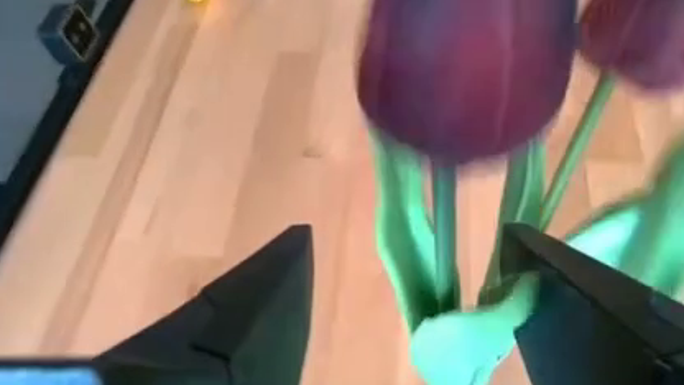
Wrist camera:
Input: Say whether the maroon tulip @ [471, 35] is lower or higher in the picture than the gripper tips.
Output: higher
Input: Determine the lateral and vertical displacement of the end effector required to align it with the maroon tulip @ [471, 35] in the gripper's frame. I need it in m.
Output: right by 0.012 m, up by 0.042 m
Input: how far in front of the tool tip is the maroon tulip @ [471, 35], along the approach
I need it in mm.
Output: about 9 mm
